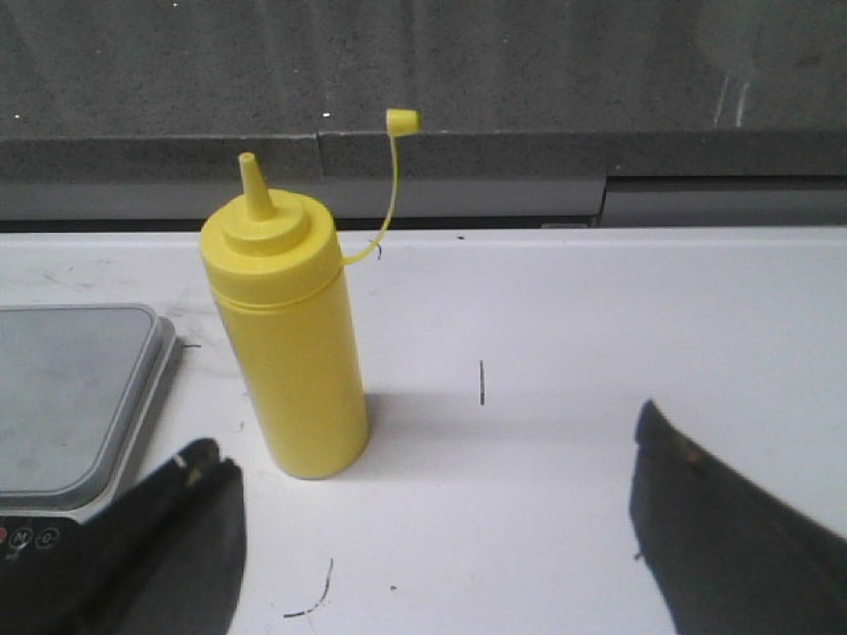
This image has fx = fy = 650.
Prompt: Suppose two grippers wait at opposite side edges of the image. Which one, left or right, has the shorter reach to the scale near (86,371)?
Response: left

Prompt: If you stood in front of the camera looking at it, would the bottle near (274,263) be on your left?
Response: no

